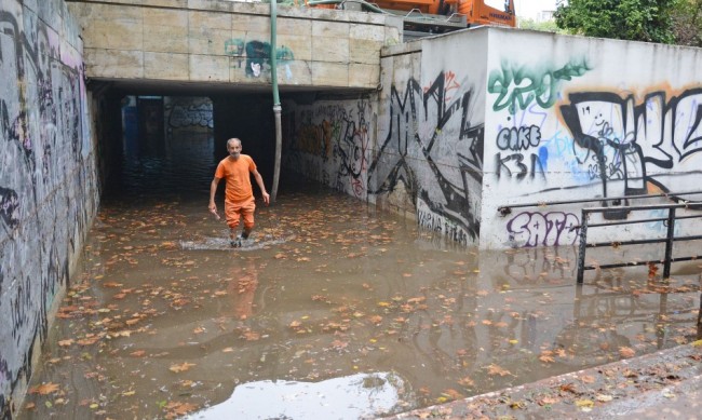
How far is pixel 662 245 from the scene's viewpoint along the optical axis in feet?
35.9

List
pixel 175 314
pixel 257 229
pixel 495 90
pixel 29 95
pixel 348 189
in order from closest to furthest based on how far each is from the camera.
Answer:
pixel 29 95, pixel 175 314, pixel 495 90, pixel 257 229, pixel 348 189

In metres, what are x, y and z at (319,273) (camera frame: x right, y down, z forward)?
(-0.47, 0.93, 8.65)

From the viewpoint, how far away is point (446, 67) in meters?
10.7

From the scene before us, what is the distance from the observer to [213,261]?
9.21 meters

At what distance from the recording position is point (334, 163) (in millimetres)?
17094

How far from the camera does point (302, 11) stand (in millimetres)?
12633

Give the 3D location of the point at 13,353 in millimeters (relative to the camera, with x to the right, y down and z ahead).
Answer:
(-2553, 1086, 4473)

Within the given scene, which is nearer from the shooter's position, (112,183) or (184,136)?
(112,183)

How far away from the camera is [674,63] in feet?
35.3

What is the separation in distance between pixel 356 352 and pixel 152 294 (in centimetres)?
313

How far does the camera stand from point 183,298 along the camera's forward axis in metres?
7.45

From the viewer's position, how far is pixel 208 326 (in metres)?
6.53

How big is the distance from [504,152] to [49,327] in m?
7.14

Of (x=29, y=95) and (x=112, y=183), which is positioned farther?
(x=112, y=183)

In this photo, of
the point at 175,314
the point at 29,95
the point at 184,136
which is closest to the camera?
the point at 29,95

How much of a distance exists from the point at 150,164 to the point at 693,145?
18.8 meters

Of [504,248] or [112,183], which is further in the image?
[112,183]

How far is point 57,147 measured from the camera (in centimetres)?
741

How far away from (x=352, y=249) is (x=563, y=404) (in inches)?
229

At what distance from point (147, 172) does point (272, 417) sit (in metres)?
17.6

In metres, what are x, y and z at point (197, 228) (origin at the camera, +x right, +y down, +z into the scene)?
(-3.03, 0.36, 11.62)

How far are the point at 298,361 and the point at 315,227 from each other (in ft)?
21.0
